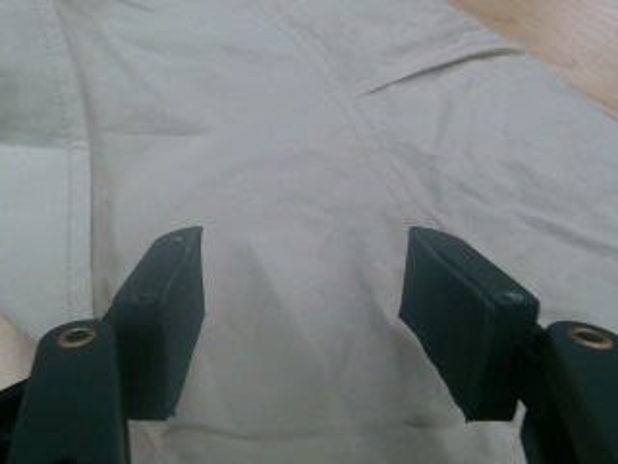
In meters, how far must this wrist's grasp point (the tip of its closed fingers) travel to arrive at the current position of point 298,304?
0.027

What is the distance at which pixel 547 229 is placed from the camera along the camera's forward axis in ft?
0.499

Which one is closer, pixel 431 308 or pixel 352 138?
pixel 431 308

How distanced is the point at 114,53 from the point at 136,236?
10.9 cm

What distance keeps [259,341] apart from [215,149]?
0.255 ft

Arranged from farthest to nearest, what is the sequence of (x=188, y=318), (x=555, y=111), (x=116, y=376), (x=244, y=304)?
(x=555, y=111) > (x=244, y=304) > (x=188, y=318) > (x=116, y=376)

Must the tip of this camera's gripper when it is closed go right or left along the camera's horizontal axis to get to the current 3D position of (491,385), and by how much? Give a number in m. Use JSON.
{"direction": "right", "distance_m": 0.031}

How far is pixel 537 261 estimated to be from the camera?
14.4cm

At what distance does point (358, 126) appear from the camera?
0.175 m

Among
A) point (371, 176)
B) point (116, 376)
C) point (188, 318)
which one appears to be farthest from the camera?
point (371, 176)

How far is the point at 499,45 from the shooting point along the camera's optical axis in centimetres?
20.9

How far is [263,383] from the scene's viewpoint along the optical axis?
11.9cm

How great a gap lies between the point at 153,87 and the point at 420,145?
0.116 metres

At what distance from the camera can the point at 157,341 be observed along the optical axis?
0.217ft

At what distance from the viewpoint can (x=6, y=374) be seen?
4.74 inches

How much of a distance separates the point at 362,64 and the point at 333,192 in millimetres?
74

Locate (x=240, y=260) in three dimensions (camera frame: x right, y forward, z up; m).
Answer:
(-0.023, 0.139, -0.009)

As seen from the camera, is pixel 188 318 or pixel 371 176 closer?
pixel 188 318

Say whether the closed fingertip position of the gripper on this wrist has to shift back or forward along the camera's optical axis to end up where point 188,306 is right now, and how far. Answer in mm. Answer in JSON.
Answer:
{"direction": "back", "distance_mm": 32}

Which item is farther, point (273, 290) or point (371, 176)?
point (371, 176)

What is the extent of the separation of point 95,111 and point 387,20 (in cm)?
14.3

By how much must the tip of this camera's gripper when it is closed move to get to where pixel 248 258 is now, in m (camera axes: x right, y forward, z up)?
(-0.019, 0.028, -0.002)

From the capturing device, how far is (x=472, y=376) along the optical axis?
0.240ft

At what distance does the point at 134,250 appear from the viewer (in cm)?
13.0

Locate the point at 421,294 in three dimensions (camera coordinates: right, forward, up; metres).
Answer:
(0.023, 0.089, -0.013)

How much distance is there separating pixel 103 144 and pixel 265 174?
0.068 m

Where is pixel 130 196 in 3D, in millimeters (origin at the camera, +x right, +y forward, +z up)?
(-66, 150, 13)
